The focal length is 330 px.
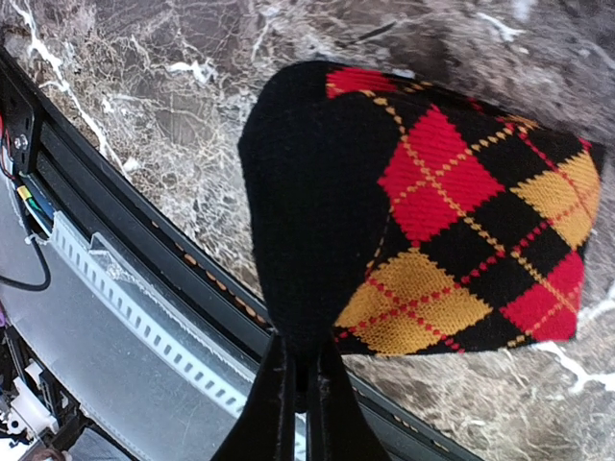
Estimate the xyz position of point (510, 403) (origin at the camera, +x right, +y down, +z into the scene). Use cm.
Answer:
(13.1, 10.6, 15.4)

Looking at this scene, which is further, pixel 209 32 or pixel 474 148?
pixel 209 32

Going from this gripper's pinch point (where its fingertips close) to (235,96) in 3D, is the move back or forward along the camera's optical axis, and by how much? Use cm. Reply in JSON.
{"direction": "forward", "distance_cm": 6.1}

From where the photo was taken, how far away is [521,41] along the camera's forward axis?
0.302ft

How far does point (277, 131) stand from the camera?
0.072m

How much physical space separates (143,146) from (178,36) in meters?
0.066

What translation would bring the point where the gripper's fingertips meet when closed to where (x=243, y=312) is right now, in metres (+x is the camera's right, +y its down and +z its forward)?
(-0.034, 0.019, 0.114)

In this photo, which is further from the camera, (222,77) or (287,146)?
(222,77)

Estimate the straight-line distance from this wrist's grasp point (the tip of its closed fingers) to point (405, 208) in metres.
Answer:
0.048

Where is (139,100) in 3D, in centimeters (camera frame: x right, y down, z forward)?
(-8.8, -7.3, 16.0)

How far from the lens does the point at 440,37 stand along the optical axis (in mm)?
104

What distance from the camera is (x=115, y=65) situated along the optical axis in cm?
15.6

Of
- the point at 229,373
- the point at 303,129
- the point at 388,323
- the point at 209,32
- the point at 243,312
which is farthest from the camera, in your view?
the point at 229,373

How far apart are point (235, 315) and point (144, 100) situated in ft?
0.452

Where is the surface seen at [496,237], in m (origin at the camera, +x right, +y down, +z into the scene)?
(0.061, 0.002, 0.090)

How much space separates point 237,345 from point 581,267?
197 mm

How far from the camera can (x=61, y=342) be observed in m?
0.341

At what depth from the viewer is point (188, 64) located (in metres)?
0.143

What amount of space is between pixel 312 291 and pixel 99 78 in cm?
18.9

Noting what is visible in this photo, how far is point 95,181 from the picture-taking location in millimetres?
196

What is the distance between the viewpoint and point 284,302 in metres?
0.077

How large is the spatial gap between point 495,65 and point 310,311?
11.3cm

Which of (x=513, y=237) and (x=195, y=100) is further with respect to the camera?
(x=195, y=100)

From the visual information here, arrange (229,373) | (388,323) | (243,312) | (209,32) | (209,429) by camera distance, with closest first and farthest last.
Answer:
(388,323) → (209,32) → (243,312) → (229,373) → (209,429)

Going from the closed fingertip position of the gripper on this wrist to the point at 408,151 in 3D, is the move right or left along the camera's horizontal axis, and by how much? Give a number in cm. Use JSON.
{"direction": "right", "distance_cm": 3.0}

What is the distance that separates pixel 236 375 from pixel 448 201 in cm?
18.8

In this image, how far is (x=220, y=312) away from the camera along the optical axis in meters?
0.200
